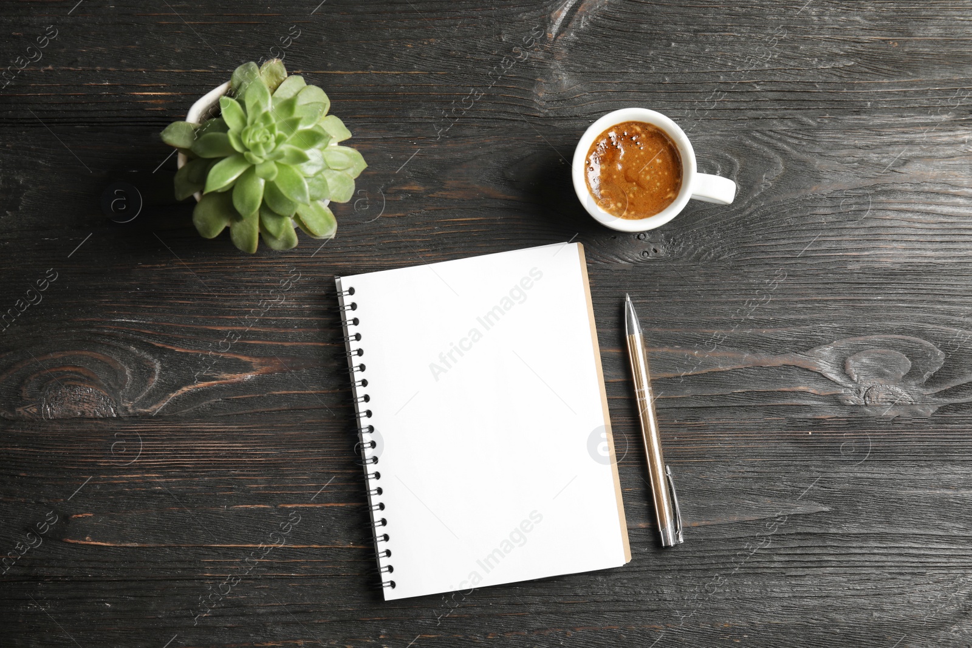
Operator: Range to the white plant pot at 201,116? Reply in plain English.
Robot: 37.7 cm, roughly.
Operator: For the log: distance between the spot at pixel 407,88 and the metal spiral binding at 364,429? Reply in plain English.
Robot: Straight line: 19.4 cm.
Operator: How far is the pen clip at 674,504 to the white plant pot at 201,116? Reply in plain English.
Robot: I'd say 32.5 cm.
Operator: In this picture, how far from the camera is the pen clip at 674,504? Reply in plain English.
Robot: Roughly 42.3 cm.
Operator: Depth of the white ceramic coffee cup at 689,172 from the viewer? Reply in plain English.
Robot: Depth: 39.2 cm.
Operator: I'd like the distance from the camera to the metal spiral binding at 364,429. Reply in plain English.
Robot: I'd estimate 42.0 cm.
